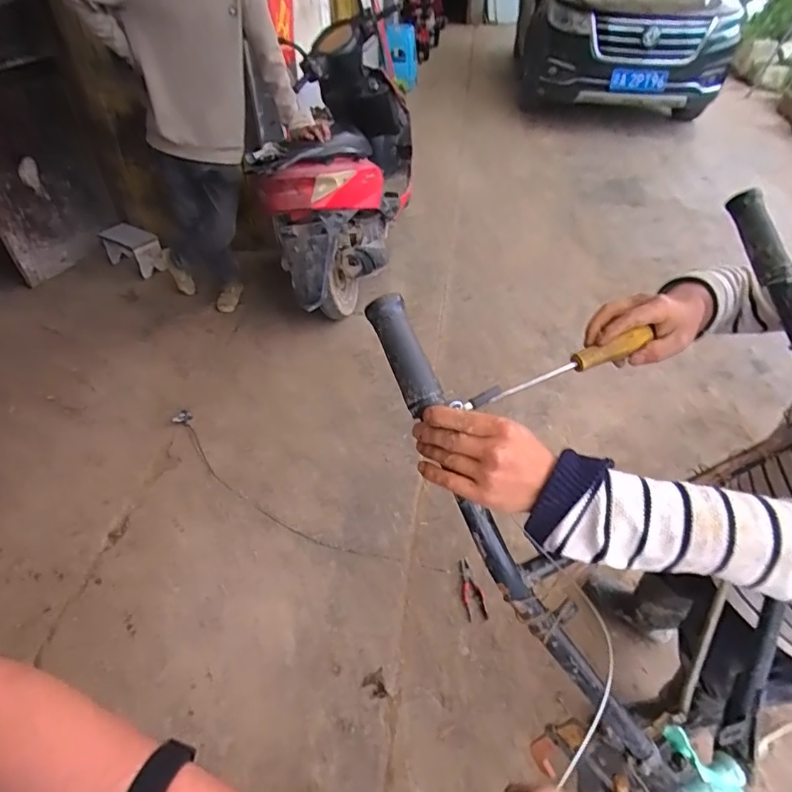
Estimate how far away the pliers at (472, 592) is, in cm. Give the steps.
Opposite edges: (460, 560), (472, 621)
Physical size across the line of sight ≈ 18.5 cm
Size in pixels = sqrt((472 - 460)^2 + (621 - 560)^2) = 62 px
Focal length ≈ 510 px
Depth = focal length * physical size / size in pixels = 510 * 18.5 / 62 = 152.2 cm
